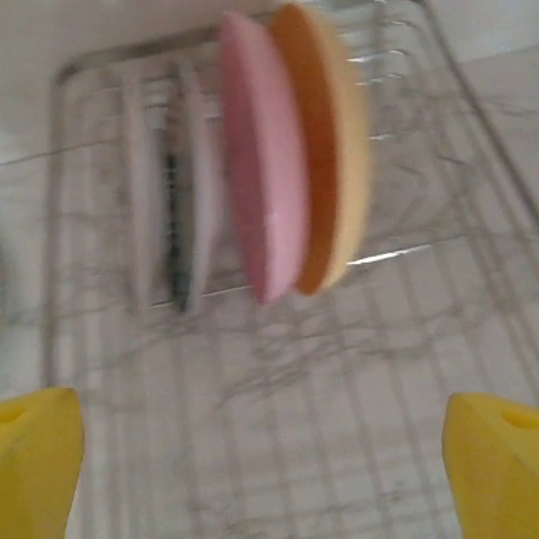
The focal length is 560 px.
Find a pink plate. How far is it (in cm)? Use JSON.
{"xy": [264, 137], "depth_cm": 28.6}
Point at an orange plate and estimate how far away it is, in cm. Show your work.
Pixel: (323, 76)
Edge pixels: (311, 10), (339, 277)
Size in the image = sqrt((339 - 311)**2 + (277 - 10)**2) = 268 px
Real size ~ 15.4 cm
Depth = focal length * real size / size in the image = 560 * 15.4 / 268 = 32.2 cm
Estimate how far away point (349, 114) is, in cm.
28.9
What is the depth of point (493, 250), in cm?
44.3
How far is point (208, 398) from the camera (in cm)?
41.8
